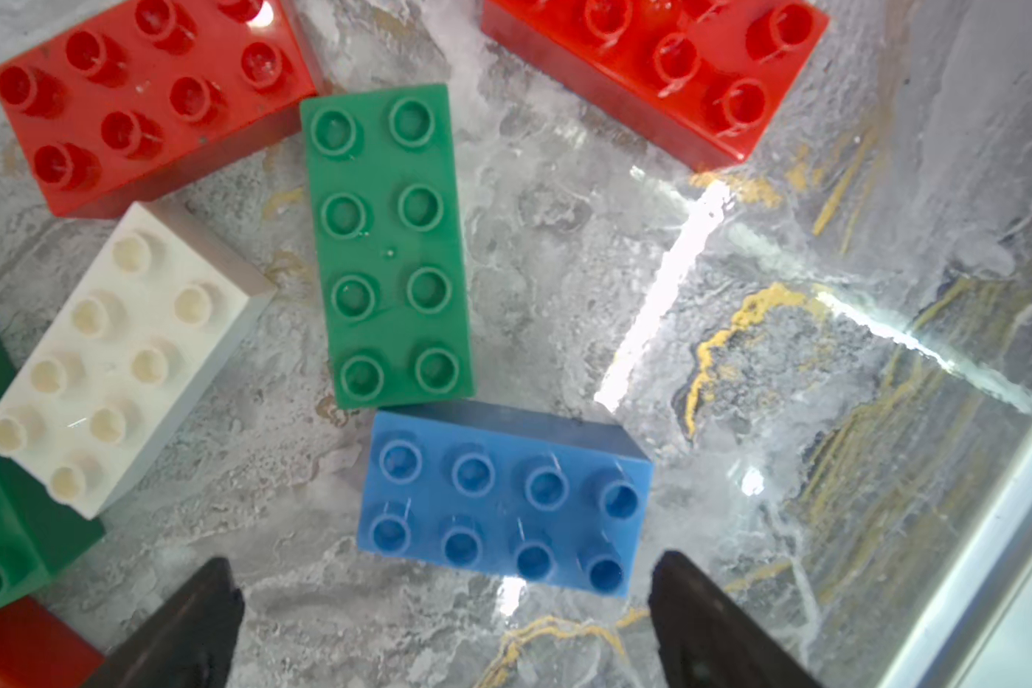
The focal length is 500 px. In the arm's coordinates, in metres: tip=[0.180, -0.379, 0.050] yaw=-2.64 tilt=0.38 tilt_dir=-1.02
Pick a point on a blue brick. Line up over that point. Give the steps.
Blue brick: at (508, 492)
Going straight down, the gripper lands at: (448, 533)
Offset right in the picture ≈ 0.014 m
Offset up in the picture ≈ 0.007 m
Picture right, in the arm's axes = (cos(yaw), sin(yaw)) = (cos(-2.64), sin(-2.64)) = (-0.877, -0.481)
Picture up, in the arm's axes = (-sin(yaw), cos(yaw)) = (0.481, -0.877)
Move = offset right * picture right + offset up * picture up = 0.014 * (-0.877, -0.481) + 0.007 * (0.481, -0.877) = (-0.009, -0.013) m
Goal = tip + move = (0.180, -0.379) + (-0.009, -0.013) = (0.171, -0.392) m
Length of the move = sqrt((-0.009)^2 + (-0.013)^2) = 0.016 m
Lined up to begin with (within 0.02 m)? 0.016 < 0.02, so yes
